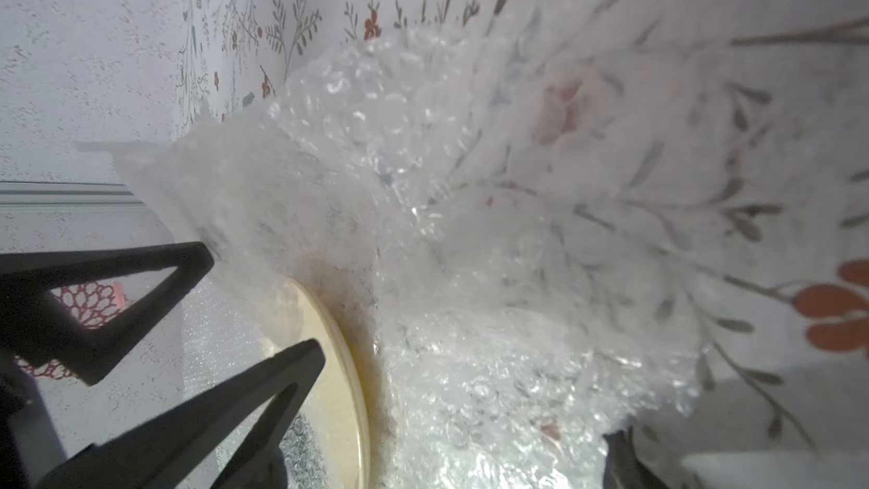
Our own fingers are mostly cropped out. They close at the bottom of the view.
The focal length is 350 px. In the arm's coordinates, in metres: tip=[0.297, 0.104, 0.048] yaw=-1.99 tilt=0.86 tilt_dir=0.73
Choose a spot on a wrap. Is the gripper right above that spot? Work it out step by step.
Wrap: at (492, 236)
Spot straight below the gripper: (531, 414)
Gap right in the image ≈ -0.018 m
Gap up in the image ≈ 0.057 m
Image right, in the arm's axes = (cos(yaw), sin(yaw)) = (cos(-1.99), sin(-1.99)) = (-0.407, -0.913)
Image up, in the arm's axes = (-sin(yaw), cos(yaw)) = (0.913, -0.407)
Move = gap right × image right + gap up × image up = -0.018 × (-0.407, -0.913) + 0.057 × (0.913, -0.407) = (0.059, -0.007) m
New position = tip + move = (0.297, 0.104) + (0.059, -0.007) = (0.356, 0.097) m
Length of the move = √(0.059² + (-0.007)²) = 0.059 m
Lined up (within 0.02 m)? 0.059 ≥ 0.02, so no
